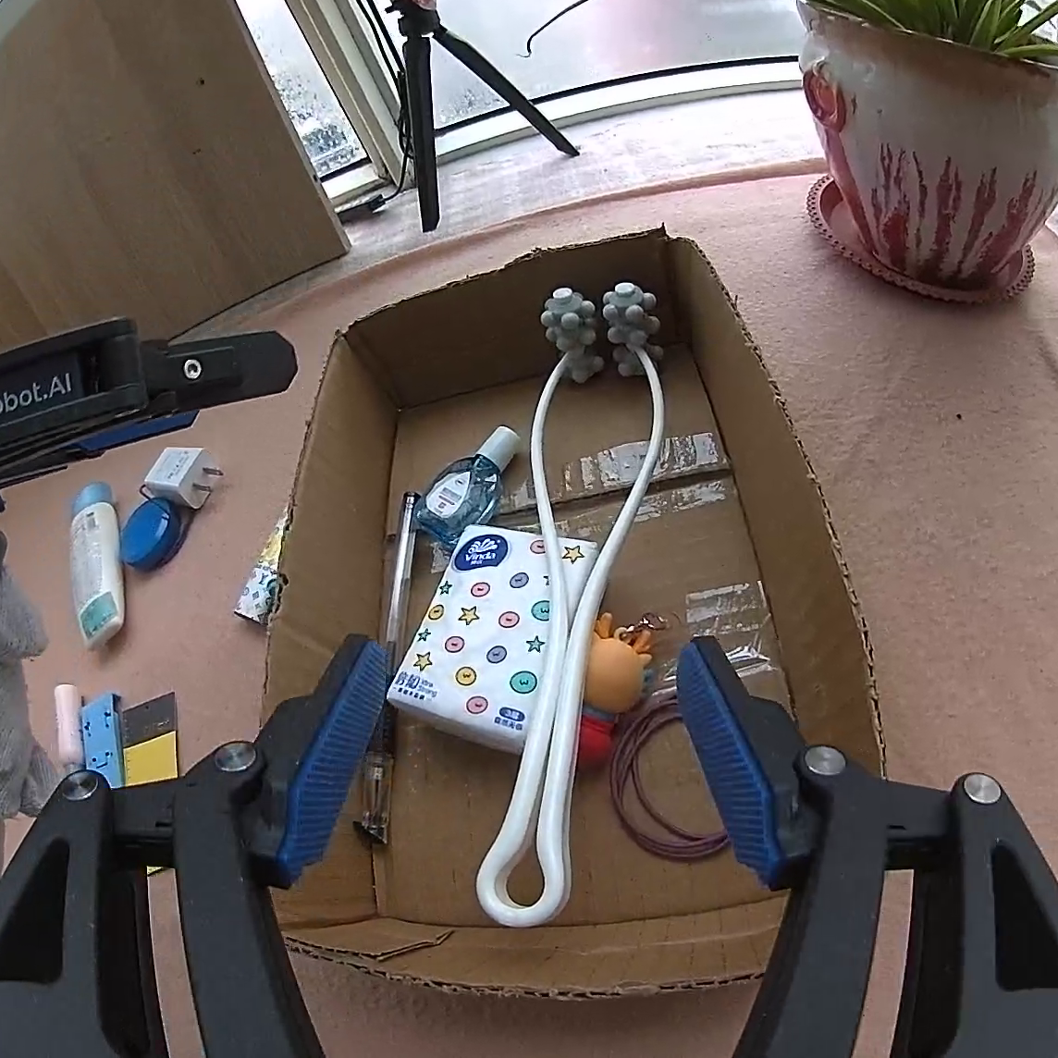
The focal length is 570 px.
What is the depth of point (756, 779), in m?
0.070
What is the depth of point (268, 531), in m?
0.290
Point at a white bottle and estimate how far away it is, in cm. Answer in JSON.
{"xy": [96, 525], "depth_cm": 31.7}
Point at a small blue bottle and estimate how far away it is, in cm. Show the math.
Location: (461, 496)
Opposite edges: (422, 529), (510, 460)
Span in the image = sqrt((510 - 422)^2 + (529 - 460)^2) = 112 px
Actual span: about 4.7 cm
Distance = focal length * actual span / span in the image = 570 * 4.7 / 112 = 23.9 cm
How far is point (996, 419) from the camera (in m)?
0.196
